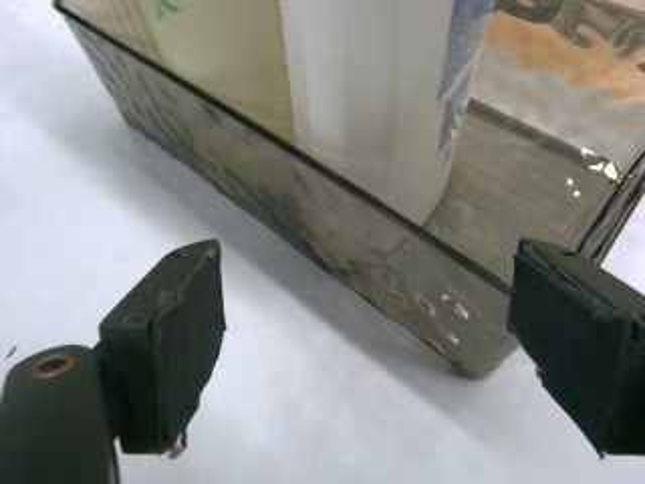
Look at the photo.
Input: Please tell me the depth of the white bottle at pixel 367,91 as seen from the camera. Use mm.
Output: Estimated at 127 mm.
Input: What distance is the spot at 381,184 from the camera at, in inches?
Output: Depth: 6.4 in.
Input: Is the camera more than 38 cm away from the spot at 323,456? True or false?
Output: False.
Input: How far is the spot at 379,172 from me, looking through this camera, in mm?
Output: Looks like 156 mm.
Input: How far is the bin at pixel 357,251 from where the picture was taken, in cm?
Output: Maybe 16.8 cm.
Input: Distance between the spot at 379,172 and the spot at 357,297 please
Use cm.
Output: ~6.9 cm
